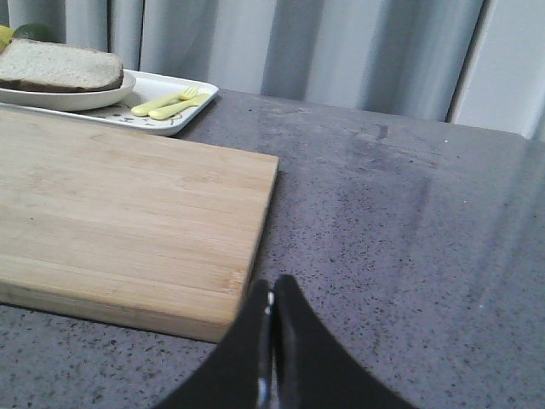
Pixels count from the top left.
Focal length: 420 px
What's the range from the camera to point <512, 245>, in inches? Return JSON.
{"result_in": 13.8}
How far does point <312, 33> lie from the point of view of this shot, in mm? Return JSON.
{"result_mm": 745}
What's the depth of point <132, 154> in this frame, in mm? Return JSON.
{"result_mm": 374}
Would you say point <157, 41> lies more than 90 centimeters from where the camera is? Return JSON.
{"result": false}
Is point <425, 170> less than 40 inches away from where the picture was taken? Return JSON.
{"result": true}
